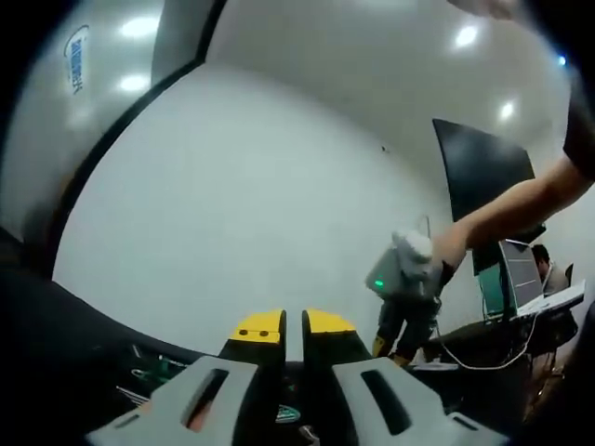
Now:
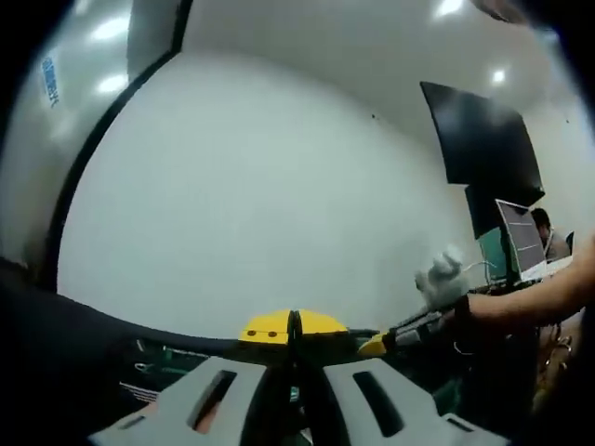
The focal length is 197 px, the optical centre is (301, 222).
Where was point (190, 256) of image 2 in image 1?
[192, 270]
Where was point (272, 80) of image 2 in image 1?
[288, 104]
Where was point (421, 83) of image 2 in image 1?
[433, 120]
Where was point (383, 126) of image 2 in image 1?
[391, 158]
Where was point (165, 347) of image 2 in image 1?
[161, 357]
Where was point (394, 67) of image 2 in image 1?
[406, 99]
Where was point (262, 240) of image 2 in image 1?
[266, 262]
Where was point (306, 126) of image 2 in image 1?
[317, 154]
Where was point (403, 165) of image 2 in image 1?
[408, 198]
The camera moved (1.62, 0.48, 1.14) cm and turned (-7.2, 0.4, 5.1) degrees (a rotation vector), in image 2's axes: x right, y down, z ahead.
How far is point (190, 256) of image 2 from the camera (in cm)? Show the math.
In image 1: (192, 270)
Lens distortion: too large to triangulate
Depth ~ 54.9 cm
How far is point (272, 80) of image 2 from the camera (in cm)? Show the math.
In image 1: (288, 104)
Lens distortion: too large to triangulate
Depth ~ 103.7 cm
